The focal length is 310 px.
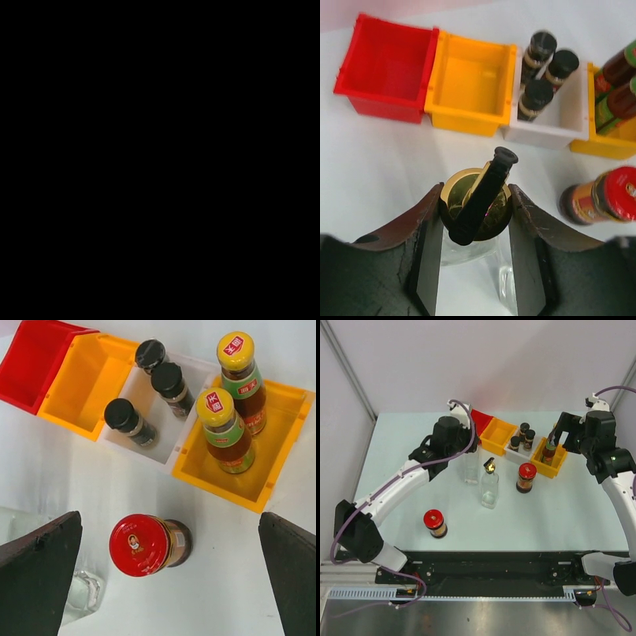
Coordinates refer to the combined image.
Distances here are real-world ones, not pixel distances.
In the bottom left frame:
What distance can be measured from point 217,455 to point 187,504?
127 mm

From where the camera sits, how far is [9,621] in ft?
0.285

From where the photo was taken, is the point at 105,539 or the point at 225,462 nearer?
the point at 225,462

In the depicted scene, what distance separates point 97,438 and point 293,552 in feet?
1.193

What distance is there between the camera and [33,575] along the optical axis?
100 mm

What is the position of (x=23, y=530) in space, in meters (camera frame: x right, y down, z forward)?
(-0.191, 0.075, 0.443)

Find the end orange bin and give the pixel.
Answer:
(224, 488)

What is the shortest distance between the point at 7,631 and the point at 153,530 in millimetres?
239

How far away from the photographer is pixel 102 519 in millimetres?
494

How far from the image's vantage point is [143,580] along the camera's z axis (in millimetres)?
452

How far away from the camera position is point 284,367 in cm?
44.1

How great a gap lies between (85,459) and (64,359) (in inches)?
6.30

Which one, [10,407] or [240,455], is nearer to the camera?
[240,455]

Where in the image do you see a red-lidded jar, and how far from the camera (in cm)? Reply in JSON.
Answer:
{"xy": [146, 545], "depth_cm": 32.0}

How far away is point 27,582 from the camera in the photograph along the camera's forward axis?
0.316ft

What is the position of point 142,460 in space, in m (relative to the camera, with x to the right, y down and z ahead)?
(-0.020, -0.022, 0.404)

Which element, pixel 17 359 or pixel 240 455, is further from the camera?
pixel 17 359

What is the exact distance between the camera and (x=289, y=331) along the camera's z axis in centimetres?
44.8

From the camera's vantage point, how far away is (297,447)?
414 millimetres
